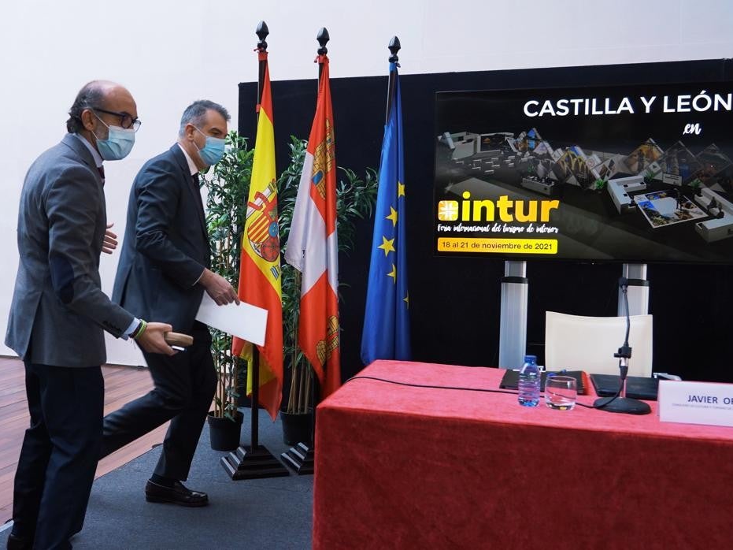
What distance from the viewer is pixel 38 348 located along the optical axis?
2.04 meters

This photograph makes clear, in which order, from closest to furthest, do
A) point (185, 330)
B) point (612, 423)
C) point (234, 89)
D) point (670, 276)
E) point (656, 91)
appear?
point (612, 423), point (185, 330), point (656, 91), point (670, 276), point (234, 89)

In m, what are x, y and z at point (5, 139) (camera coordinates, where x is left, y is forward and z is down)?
(3.16, 6.20, -1.19)

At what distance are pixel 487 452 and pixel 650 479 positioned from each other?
37 cm

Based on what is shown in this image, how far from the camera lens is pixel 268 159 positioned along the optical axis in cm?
345

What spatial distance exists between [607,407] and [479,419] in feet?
1.21

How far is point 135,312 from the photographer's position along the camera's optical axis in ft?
9.06

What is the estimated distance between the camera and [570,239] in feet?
11.5

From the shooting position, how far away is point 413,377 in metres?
2.24

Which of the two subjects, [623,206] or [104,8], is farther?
[104,8]

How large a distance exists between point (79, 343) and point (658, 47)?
13.5 ft

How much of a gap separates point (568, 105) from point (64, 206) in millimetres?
2403

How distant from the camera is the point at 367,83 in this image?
4.33 meters

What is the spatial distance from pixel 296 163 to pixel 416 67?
1.70 metres

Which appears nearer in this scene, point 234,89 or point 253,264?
point 253,264

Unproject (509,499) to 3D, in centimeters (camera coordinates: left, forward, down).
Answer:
(-35, 174, 54)

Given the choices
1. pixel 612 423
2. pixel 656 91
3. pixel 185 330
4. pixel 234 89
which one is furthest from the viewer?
pixel 234 89

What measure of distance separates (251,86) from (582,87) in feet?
6.70

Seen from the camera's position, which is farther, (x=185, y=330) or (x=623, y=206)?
(x=623, y=206)

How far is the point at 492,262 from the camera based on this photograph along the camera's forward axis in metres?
4.23

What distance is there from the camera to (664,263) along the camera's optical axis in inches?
135

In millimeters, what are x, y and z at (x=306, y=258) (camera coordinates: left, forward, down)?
(296, 3539, -80)

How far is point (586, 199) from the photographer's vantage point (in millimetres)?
3469
